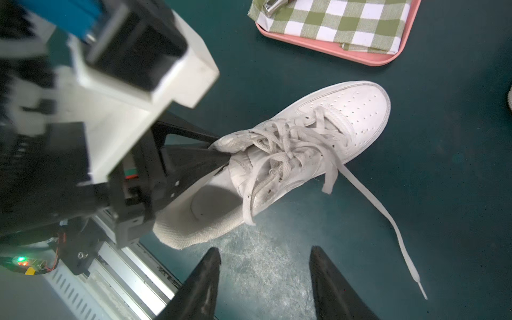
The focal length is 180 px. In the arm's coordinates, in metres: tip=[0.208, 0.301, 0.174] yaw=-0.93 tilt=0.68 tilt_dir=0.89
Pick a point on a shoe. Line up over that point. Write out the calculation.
Shoe: pixel (301, 146)
Spot straight below the gripper: (281, 219)
Offset right in the image ≈ 0.027 m
Offset up in the image ≈ 0.077 m
Image right, in the arm's axes = (cos(yaw), sin(yaw)) = (cos(-0.93), sin(-0.93)) = (0.598, -0.802)
Image up, in the arm's axes = (-sin(yaw), cos(yaw)) = (0.802, 0.598)
Move = offset right × image right + offset up × image up = 0.027 × (0.598, -0.802) + 0.077 × (0.802, 0.598) = (0.078, 0.024) m
New position = tip + move = (0.208, 0.301) + (0.078, 0.024) = (0.286, 0.325) m
Distance to move = √(0.078² + 0.024²) = 0.082 m
Lined up already (within 0.02 m)? 0.082 ≥ 0.02, so no
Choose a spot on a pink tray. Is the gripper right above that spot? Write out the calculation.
Pink tray: pixel (370, 59)
Spot straight below the gripper: (281, 219)
Offset right in the image ≈ 0.126 m
Offset up in the image ≈ 0.204 m
Image right, in the arm's axes = (cos(yaw), sin(yaw)) = (cos(-0.93), sin(-0.93)) = (0.598, -0.802)
Image up, in the arm's axes = (-sin(yaw), cos(yaw)) = (0.802, 0.598)
Move = offset right × image right + offset up × image up = 0.126 × (0.598, -0.802) + 0.204 × (0.802, 0.598) = (0.239, 0.021) m
New position = tip + move = (0.208, 0.301) + (0.239, 0.021) = (0.447, 0.322) m
Distance to move = √(0.239² + 0.021²) = 0.240 m
Lined up (within 0.02 m)? 0.240 ≥ 0.02, so no
